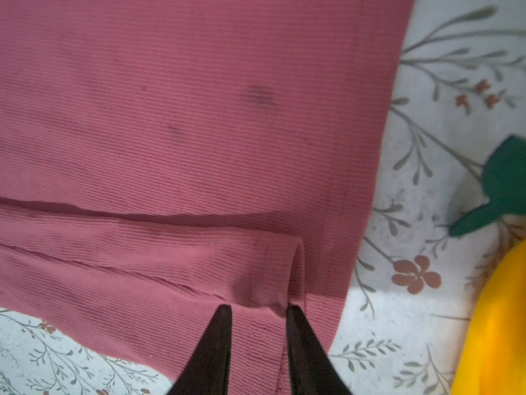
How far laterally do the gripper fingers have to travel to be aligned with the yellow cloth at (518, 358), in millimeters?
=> Right: 95 millimeters
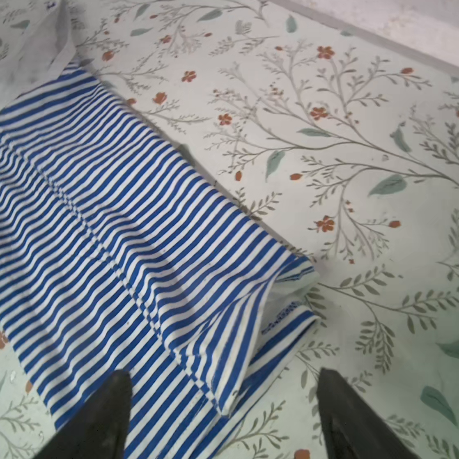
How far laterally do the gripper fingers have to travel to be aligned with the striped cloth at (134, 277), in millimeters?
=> Left: 74 millimeters
